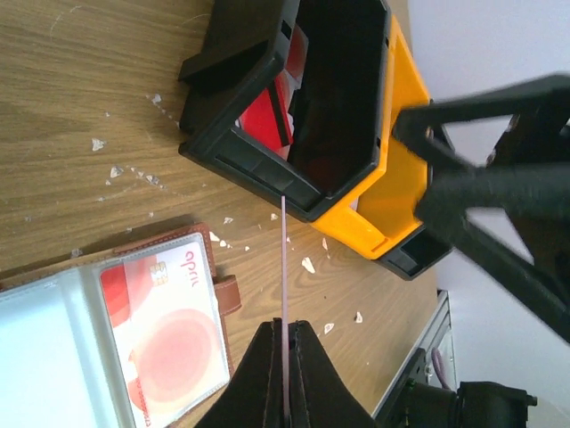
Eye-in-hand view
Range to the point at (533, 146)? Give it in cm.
16.1cm.
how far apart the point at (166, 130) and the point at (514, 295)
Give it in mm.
183mm.
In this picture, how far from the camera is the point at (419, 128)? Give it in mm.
161mm.
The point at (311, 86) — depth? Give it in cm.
30.2cm.
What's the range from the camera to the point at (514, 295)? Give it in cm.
11.8cm.
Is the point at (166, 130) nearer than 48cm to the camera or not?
Yep.
